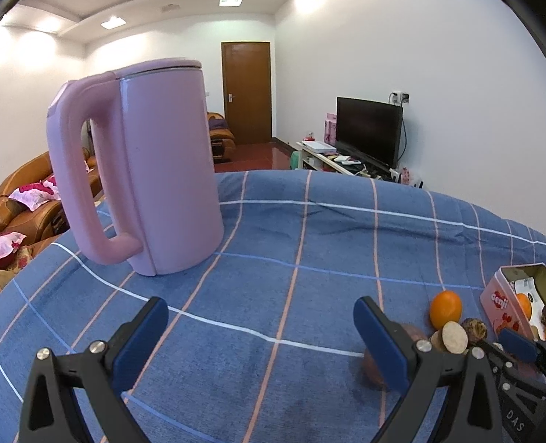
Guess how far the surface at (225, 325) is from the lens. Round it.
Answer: 17 cm
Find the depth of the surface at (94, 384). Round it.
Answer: 4 cm
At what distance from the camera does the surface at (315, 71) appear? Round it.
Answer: 229 cm
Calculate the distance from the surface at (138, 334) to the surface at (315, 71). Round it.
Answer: 298 cm
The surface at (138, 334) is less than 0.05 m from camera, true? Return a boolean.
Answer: false
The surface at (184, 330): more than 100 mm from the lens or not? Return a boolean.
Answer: true
